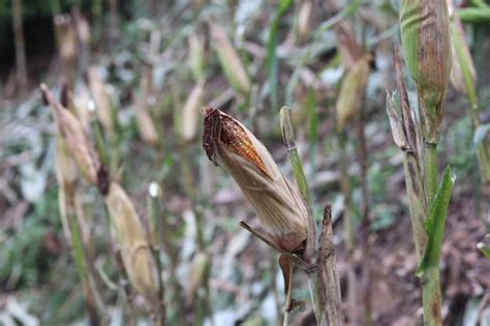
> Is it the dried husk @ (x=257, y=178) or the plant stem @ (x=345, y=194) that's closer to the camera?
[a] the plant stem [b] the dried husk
[b] the dried husk
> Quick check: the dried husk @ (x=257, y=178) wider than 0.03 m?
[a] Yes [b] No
[a] Yes
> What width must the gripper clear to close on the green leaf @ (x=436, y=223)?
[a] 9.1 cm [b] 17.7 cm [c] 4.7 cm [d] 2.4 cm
[d] 2.4 cm
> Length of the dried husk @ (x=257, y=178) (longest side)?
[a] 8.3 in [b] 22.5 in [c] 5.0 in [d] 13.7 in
[a] 8.3 in
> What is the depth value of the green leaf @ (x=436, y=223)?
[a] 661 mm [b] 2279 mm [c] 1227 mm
[c] 1227 mm
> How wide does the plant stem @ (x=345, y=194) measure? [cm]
1.7 cm
